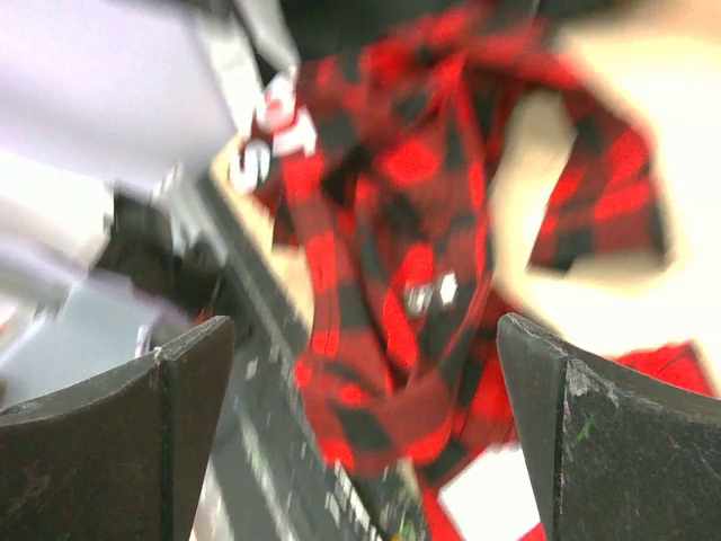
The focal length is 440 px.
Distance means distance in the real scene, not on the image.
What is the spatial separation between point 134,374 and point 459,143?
12.18 inches

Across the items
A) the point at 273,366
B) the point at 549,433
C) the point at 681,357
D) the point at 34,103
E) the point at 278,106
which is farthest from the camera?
the point at 34,103

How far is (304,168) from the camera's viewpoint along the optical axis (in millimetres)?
362

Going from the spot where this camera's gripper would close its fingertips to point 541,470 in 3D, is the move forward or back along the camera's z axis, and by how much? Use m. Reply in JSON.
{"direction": "back", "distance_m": 0.036}

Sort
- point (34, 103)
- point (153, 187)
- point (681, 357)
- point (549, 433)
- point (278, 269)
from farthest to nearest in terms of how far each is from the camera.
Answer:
point (153, 187)
point (34, 103)
point (278, 269)
point (681, 357)
point (549, 433)

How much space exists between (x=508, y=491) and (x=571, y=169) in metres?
0.25

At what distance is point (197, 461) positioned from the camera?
0.387 ft

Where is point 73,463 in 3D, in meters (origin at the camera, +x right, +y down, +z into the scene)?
(-0.047, 0.030, 0.069)

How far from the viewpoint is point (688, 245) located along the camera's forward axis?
296 mm

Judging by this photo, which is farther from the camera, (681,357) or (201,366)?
(681,357)

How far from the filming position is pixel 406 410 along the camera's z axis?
0.23 meters

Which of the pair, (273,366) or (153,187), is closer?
(273,366)

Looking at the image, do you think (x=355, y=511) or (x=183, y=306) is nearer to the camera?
(x=355, y=511)

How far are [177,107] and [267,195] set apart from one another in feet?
1.30

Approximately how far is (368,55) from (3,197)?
325 mm

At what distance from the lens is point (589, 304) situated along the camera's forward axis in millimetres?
311

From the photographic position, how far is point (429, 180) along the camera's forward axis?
35.2cm

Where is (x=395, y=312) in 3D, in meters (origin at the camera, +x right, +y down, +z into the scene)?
(0.017, 0.022, 0.273)

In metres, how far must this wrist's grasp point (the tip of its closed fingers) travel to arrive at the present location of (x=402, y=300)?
0.14

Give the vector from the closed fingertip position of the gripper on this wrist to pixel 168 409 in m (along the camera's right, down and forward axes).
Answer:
(-0.045, 0.015, -0.049)

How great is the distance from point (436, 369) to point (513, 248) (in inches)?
6.50

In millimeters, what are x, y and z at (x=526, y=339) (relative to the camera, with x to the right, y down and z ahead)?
(44, 18, 124)

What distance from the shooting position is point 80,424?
0.232 ft

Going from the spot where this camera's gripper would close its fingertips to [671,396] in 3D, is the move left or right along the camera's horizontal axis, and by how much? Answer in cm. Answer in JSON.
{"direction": "right", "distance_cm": 5.6}

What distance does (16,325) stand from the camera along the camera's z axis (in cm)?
77.8

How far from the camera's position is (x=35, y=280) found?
0.69 meters

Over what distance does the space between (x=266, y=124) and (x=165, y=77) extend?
0.36 meters
